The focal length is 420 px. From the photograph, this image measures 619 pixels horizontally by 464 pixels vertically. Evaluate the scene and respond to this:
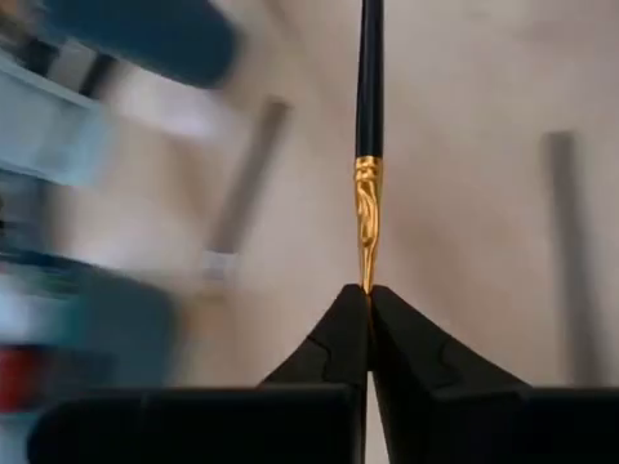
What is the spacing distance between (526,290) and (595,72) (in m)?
0.086

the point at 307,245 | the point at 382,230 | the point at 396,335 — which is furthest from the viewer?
the point at 307,245

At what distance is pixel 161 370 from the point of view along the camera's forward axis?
28.2 cm

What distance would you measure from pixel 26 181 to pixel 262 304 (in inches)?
17.79

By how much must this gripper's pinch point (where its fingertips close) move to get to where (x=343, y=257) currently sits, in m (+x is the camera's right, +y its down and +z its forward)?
(0.002, -0.007, 0.101)

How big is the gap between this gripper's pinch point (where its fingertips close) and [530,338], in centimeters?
7.7

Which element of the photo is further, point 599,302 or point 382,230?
point 382,230

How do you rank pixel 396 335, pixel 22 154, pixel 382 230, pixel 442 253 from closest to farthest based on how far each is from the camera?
1. pixel 396 335
2. pixel 442 253
3. pixel 382 230
4. pixel 22 154

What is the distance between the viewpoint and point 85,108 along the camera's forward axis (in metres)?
0.483

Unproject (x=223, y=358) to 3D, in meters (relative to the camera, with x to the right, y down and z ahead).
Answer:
(-0.051, 0.076, 0.252)

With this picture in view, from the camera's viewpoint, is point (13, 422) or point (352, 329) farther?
point (13, 422)

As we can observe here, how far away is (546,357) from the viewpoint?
141mm

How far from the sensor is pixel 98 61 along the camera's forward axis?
0.495 meters

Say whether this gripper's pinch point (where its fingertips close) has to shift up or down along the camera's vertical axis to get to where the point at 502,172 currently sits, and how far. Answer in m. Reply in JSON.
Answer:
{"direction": "up", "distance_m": 0.045}

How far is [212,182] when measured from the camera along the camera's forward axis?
304 millimetres

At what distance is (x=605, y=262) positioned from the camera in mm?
136

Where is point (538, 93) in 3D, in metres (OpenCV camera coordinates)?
(0.093, -0.056, 0.164)

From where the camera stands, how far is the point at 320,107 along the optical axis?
0.247 metres

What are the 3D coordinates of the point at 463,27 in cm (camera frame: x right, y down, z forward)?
(7.3, -9.7, 19.3)

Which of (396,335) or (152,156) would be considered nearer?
(396,335)

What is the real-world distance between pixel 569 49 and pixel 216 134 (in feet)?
0.763

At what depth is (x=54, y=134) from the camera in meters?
0.463

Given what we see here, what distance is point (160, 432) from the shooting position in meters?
0.036

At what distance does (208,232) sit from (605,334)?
23.5 centimetres

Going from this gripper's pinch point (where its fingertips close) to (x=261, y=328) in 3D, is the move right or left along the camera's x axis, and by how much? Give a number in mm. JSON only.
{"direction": "left", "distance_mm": 43}

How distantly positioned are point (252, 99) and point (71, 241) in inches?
11.24

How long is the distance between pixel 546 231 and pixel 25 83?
0.498 meters
